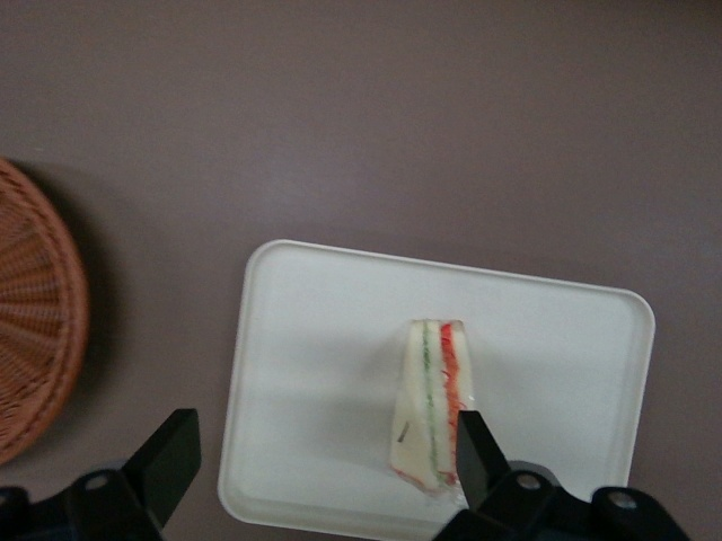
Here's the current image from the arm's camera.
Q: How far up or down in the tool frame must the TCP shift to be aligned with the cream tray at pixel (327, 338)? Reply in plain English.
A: The gripper's vertical error to the cream tray at pixel (327, 338), expressed in its own frame, is 45 mm down.
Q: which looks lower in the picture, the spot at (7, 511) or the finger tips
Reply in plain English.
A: The spot at (7, 511) is lower in the picture.
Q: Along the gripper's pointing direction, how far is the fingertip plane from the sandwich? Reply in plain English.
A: The gripper's remaining advance to be level with the sandwich is 225 mm.
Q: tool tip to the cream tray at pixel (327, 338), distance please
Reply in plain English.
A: Distance from the claw tips to the cream tray is estimated at 243 mm.
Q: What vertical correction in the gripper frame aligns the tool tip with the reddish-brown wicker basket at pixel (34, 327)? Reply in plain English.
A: The gripper's vertical error to the reddish-brown wicker basket at pixel (34, 327), expressed in its own frame, is 31 mm down.
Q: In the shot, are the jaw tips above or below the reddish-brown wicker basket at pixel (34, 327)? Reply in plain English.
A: The jaw tips appear below the reddish-brown wicker basket at pixel (34, 327) in the shot.
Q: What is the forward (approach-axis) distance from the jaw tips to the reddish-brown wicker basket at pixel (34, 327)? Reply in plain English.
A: To be level with the reddish-brown wicker basket, the gripper must still advance 226 mm.
